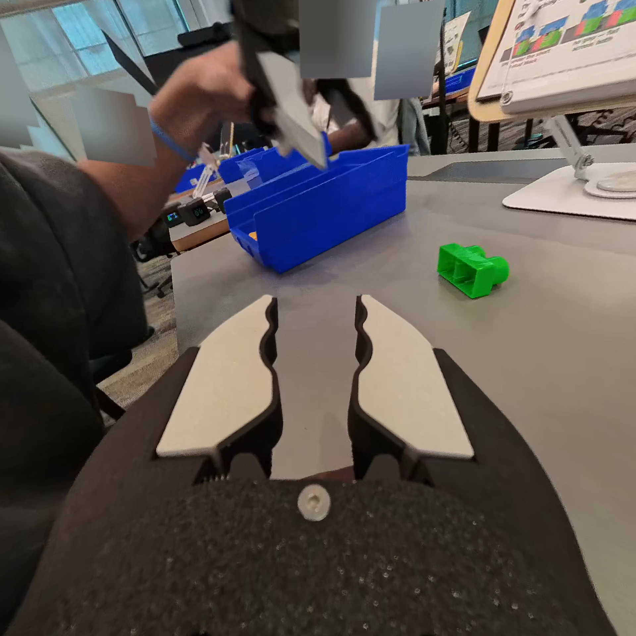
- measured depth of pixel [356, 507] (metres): 0.049
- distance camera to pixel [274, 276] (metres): 0.432
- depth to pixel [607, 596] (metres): 0.107
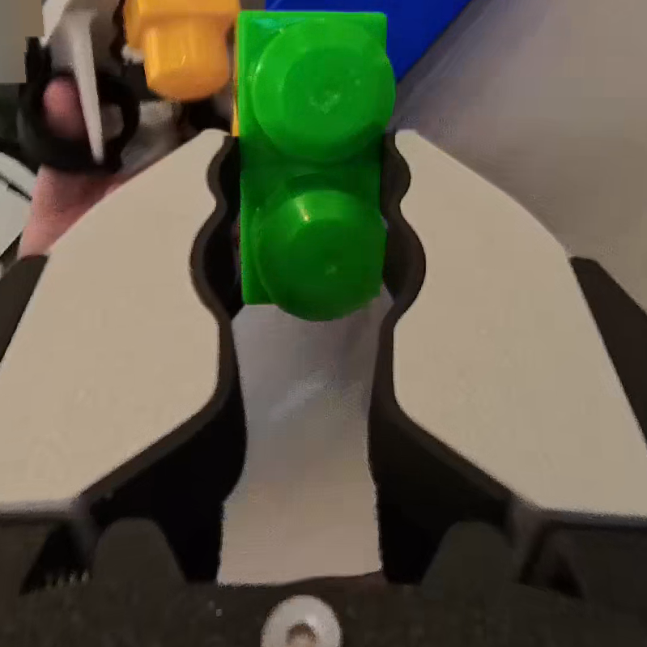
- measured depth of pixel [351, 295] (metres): 0.129
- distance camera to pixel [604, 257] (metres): 0.238
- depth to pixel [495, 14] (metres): 0.385
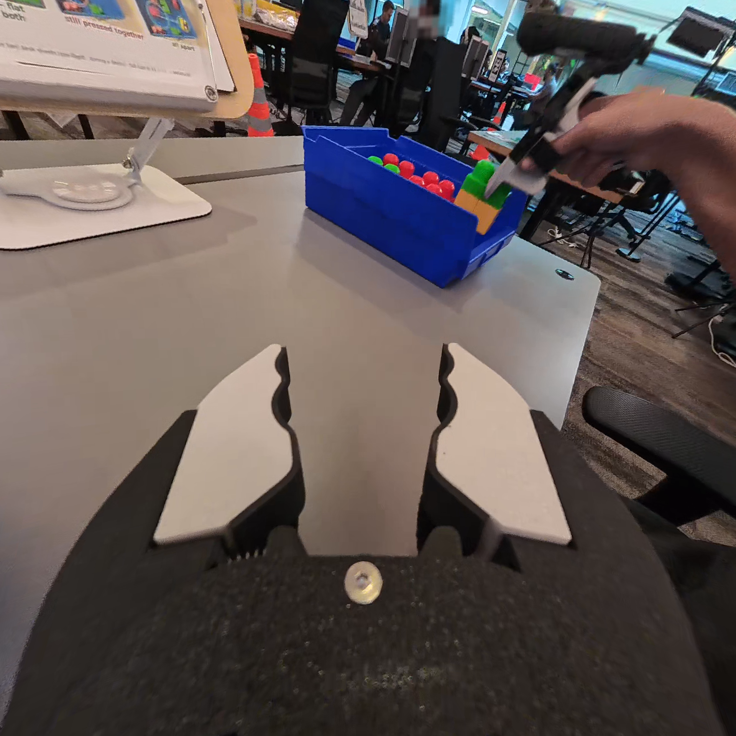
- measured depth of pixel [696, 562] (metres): 0.247
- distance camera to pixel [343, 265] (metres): 0.405
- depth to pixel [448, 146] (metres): 4.185
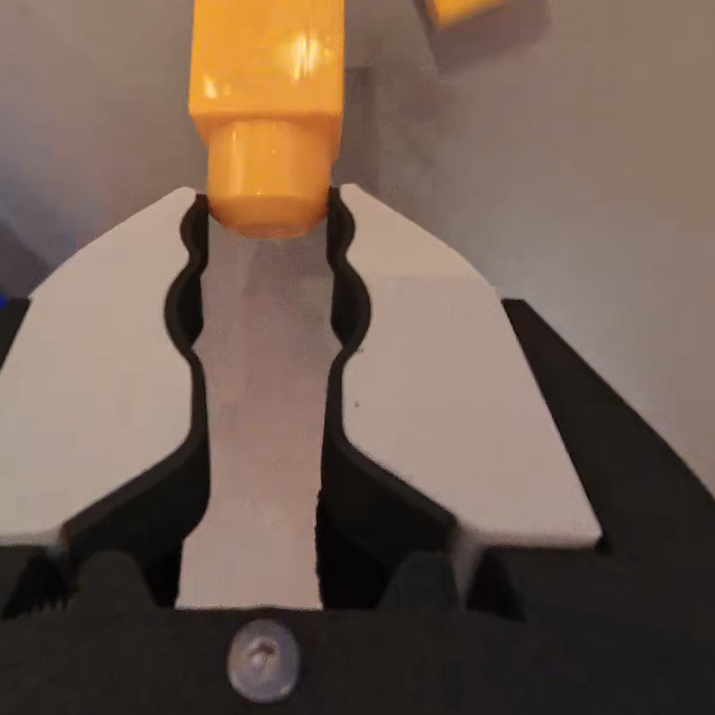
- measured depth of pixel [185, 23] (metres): 0.165
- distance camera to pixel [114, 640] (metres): 0.053
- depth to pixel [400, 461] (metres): 0.074
